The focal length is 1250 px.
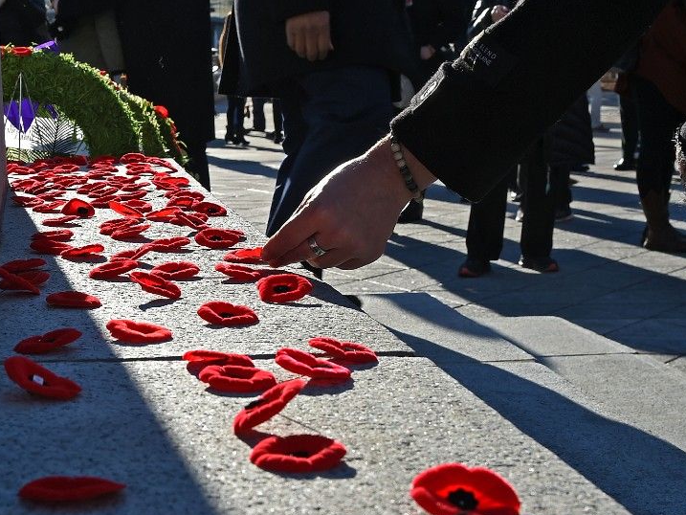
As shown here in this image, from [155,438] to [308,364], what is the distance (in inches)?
16.4

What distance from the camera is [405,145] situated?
1841 millimetres

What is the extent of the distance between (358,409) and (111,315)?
0.83 metres

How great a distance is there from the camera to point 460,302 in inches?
227

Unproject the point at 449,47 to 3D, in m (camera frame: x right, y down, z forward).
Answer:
(0.81, -1.60, 9.49)

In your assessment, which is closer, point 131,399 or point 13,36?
point 131,399

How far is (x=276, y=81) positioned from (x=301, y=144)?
237mm

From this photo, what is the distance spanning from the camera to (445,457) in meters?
1.74

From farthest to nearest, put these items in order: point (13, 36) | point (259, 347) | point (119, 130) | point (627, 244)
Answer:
point (13, 36) → point (627, 244) → point (119, 130) → point (259, 347)

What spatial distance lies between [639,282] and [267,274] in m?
3.64

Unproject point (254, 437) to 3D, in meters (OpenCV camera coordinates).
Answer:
(-0.13, 0.27, 1.84)

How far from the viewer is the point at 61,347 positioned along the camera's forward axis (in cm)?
231

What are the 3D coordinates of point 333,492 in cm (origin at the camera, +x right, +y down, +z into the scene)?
(-1, 31, 162)

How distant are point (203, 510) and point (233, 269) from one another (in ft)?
4.92

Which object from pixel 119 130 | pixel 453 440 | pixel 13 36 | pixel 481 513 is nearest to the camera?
pixel 481 513

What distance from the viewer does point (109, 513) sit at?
5.12 ft

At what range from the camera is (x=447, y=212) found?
9026 mm

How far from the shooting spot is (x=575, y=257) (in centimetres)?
706

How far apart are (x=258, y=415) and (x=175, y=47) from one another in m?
5.74

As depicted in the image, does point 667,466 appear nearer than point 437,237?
Yes

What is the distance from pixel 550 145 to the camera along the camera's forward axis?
687 cm

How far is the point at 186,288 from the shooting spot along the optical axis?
9.65 ft

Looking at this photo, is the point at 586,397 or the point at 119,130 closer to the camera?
the point at 586,397
